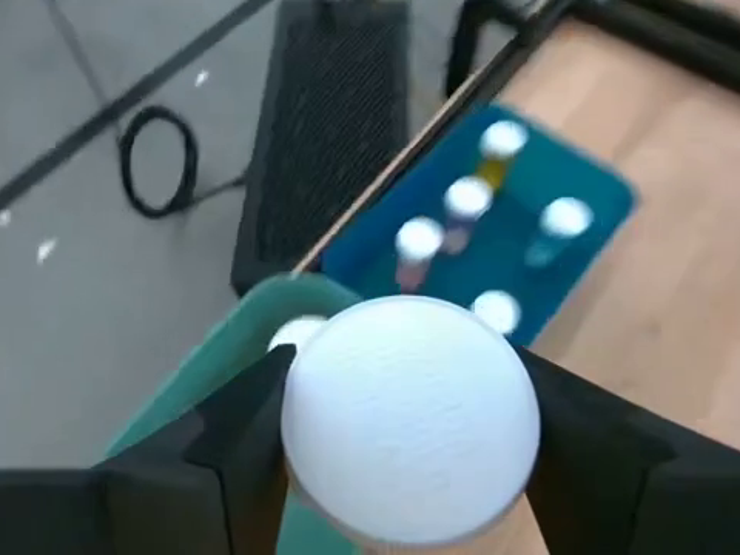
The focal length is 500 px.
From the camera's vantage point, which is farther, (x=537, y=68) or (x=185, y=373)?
(x=537, y=68)

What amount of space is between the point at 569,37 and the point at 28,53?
1.790 m

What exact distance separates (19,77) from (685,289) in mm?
1900

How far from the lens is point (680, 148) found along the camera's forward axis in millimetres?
432

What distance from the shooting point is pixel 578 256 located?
32.7 centimetres

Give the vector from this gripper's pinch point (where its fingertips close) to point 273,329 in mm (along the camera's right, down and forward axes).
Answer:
(-63, 10, 181)

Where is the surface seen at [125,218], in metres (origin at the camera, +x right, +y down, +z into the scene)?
(-0.664, -0.161, 1.332)

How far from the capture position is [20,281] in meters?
1.244

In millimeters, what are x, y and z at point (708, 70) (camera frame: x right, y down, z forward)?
(310, -190, 465)

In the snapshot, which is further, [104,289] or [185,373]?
[104,289]

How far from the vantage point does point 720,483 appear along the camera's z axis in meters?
0.050

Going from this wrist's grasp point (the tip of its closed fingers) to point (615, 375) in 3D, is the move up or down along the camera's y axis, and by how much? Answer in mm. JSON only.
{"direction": "down", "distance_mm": 47}

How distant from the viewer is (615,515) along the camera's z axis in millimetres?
66

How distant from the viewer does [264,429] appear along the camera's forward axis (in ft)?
0.251

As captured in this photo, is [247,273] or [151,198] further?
[151,198]

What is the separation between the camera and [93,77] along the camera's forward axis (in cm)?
155.5

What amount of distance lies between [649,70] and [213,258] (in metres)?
1.068

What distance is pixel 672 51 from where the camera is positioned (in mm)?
471

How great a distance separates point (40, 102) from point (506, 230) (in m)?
1.662

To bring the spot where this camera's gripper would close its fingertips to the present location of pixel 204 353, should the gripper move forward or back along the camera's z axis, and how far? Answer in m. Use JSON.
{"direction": "forward", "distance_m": 0.148}

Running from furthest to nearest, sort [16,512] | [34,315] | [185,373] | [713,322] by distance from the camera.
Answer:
[34,315], [713,322], [185,373], [16,512]

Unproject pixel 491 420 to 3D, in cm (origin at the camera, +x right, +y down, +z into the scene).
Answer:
(2.0, 2.3, 8.1)

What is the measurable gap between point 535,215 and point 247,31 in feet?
5.207

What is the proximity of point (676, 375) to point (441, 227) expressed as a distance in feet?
0.619

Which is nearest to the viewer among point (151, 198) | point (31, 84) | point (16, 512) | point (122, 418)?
point (16, 512)

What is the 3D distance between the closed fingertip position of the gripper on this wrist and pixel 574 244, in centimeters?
25.9

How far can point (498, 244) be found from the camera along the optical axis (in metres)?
0.381
